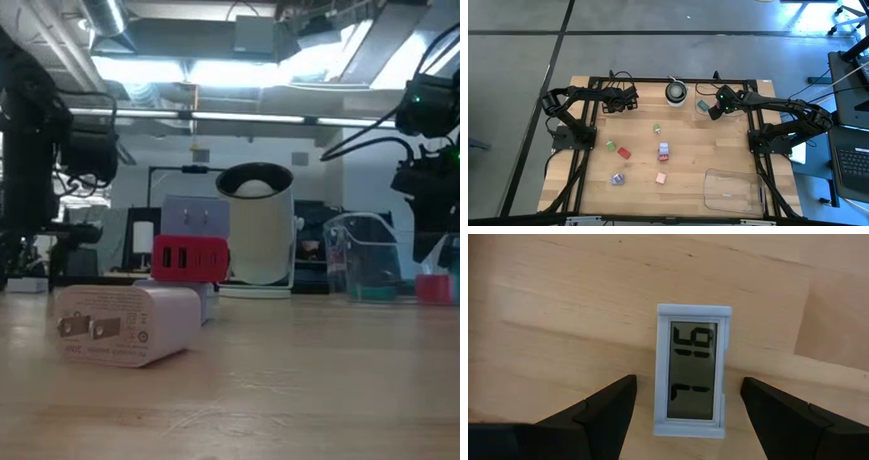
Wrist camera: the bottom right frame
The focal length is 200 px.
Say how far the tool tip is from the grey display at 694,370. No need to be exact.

About 18 mm straight-line.

